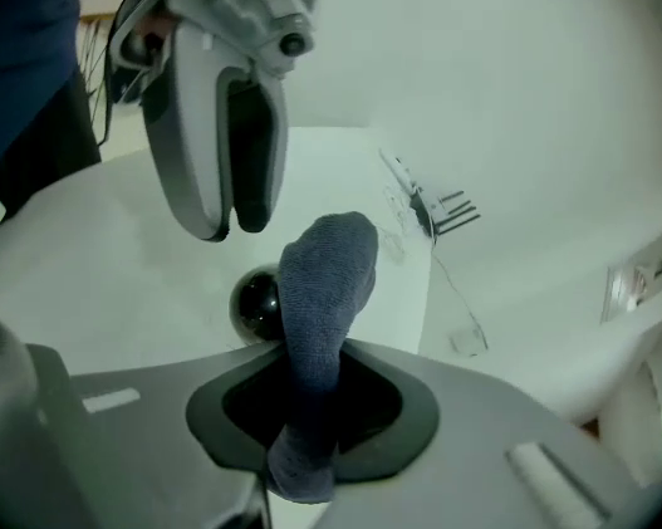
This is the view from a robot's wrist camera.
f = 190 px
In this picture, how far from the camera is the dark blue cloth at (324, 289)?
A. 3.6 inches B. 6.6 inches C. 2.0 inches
A. 3.6 inches
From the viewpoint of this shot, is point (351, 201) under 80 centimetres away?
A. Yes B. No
A. Yes
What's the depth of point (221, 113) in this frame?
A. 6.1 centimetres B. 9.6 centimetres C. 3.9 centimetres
A. 6.1 centimetres
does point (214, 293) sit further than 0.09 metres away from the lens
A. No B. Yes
B. Yes
